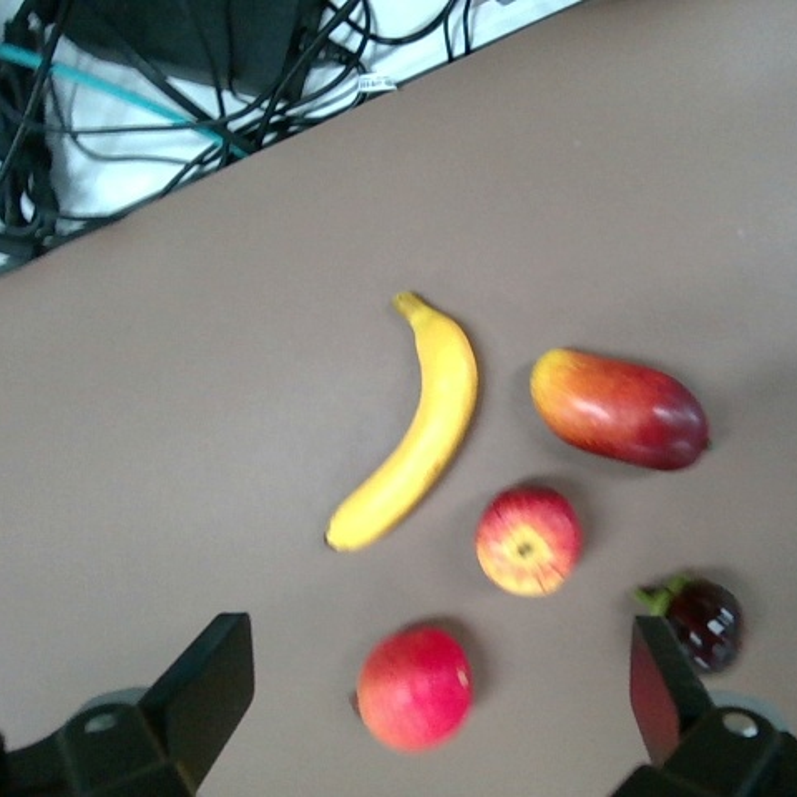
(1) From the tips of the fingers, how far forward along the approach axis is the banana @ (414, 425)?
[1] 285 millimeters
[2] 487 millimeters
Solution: 1
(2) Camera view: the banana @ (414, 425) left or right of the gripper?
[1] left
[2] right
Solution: 1
